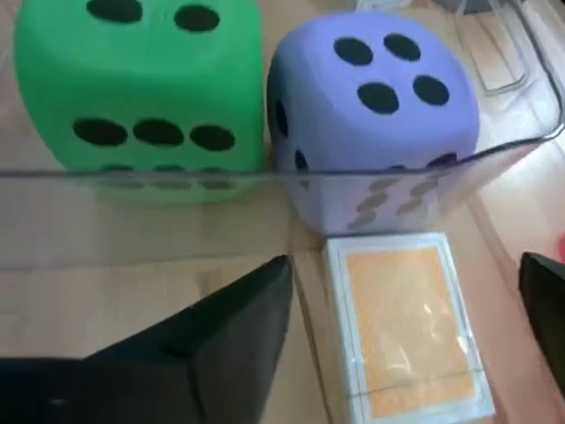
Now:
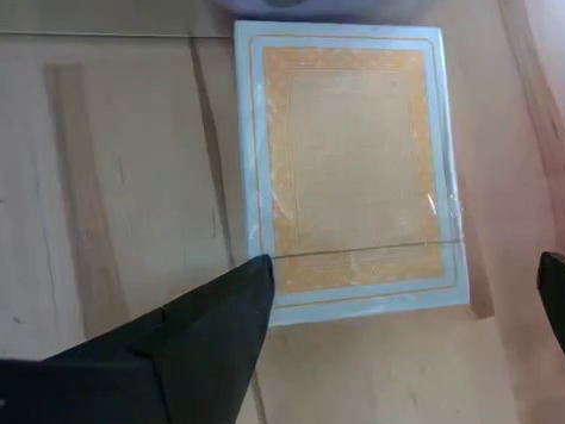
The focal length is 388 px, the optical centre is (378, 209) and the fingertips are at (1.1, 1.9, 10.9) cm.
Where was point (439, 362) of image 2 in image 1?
out of view
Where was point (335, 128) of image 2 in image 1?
[394, 301]
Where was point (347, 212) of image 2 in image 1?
[407, 355]
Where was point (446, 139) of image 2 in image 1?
[461, 302]
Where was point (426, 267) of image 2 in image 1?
[462, 391]
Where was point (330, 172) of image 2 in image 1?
[394, 329]
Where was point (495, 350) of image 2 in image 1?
out of view
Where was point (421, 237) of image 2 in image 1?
[456, 368]
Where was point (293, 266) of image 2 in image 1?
[378, 398]
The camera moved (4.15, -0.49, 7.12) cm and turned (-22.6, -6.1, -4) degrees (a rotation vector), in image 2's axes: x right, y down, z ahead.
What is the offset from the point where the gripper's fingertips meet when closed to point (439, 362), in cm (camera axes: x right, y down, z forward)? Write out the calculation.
Match in image 1: out of view, so can't triangulate
Depth by eye ≈ 14.5 cm
Right of the camera = (x - centre x) × depth / focal length = (439 - 378) × 14.5 / 388 = 2.3 cm
Down from the camera = (y - centre y) × depth / focal length = (362 - 209) × 14.5 / 388 = 5.7 cm
From the fingertips = (right, down, depth) - fingertips = (2.3, 5.7, 14.5) - (1.1, 1.9, 10.9) = (1.2, 3.8, 3.6) cm
Is that point where the fingertips would close? no
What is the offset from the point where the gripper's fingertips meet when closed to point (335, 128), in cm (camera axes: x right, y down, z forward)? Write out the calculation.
Match in image 1: (394, 301)
Lens distortion: small
With the camera's turn undone = (394, 301) rotated by (22.6, 6.1, 4) degrees = (435, 148)
Disparity in x = 435 - 335 = 100 px
Pixels from centre = 435 - 378 = 57 px
Depth = (focal length × move right - pixels from centre × move ahead) / disparity = (388 × 4.15 - 57 × 7.12) / 100 = (1610.2 - 405.84) / 100 = 1204.36 / 100 = 12.0 cm
Right of the camera = (x - centre x) × depth / focal length = (335 - 378) × 12.0 / 388 = -1.3 cm
Down from the camera = (y - centre y) × depth / focal length = (128 - 209) × 12.0 / 388 = -2.5 cm
From the fingertips = (right, down, depth) - fingertips = (-1.3, -2.5, 12.0) - (1.1, 1.9, 10.9) = (-2.4, -4.4, 1.1) cm
Is that point where the fingertips would close? no
